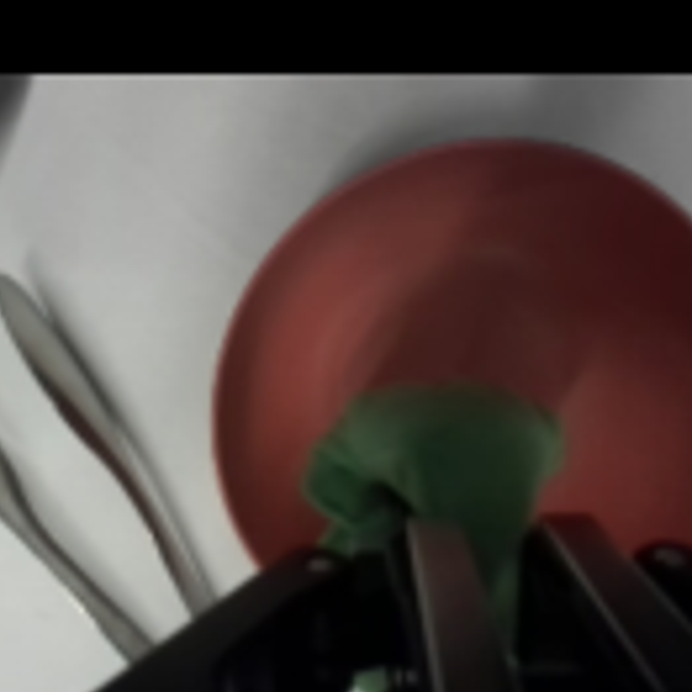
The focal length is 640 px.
depth at the point at <124, 361>:
255 mm.
closer to viewer the point at <689, 277> vs the point at <7, 472>:
The point at <689, 277>.
the point at <610, 272> distance from lens:
235 mm.
dist the point at <7, 472> to the point at <309, 340>:
139 mm.
farther from viewpoint the point at <309, 340> vs the point at <604, 176>:
The point at <309, 340>.
true distance the point at <604, 176> to the point at <689, 277>:
45 mm.
